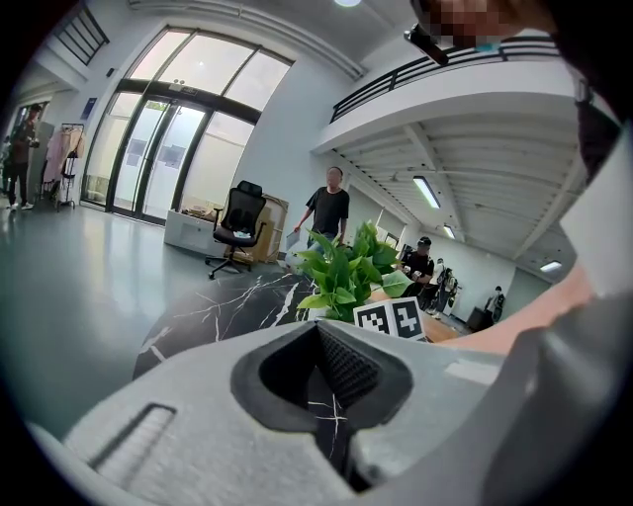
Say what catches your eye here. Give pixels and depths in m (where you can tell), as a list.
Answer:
- plant (346, 272)
- standing person (326, 212)
- office chair (239, 222): 1.947 m

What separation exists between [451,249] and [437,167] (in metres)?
4.11

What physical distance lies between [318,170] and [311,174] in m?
0.21

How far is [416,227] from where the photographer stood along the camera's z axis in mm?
5023

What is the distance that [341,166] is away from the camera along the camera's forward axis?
3.16m

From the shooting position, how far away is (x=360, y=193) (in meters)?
3.83

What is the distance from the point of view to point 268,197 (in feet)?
8.65

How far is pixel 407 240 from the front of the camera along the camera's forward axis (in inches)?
198.01

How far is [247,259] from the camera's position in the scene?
7.279 ft

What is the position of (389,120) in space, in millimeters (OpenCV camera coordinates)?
(801, -1454, 1236)

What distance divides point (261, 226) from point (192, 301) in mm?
1653

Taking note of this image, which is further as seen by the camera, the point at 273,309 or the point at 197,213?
the point at 197,213

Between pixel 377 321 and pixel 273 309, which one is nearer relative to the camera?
pixel 377 321

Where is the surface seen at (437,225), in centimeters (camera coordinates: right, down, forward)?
(441.4, -93.1, 454.9)

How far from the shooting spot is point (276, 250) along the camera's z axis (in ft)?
9.46

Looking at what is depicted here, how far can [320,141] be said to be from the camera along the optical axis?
2409 millimetres

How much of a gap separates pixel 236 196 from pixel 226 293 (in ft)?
6.32

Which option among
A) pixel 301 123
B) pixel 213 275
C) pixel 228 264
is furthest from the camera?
pixel 301 123
